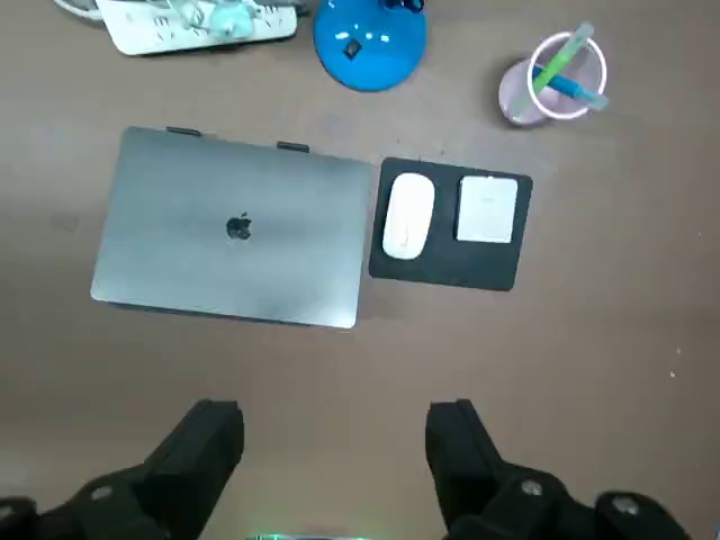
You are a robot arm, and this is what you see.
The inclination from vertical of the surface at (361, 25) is 81°.
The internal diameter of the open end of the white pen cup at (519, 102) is 83 mm.
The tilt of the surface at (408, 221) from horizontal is 2°.
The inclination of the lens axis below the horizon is 78°.
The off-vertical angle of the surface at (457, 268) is 90°.
